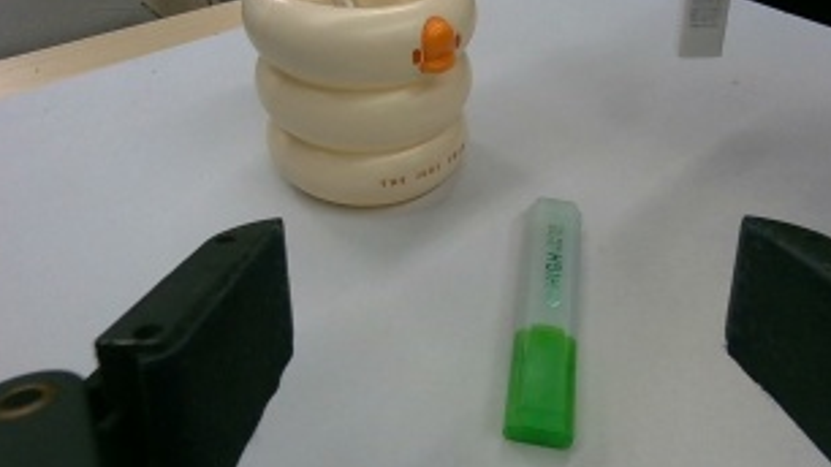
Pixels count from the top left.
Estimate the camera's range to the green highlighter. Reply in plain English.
The distance from the camera to the green highlighter is 232 millimetres.
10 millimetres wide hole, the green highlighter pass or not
no
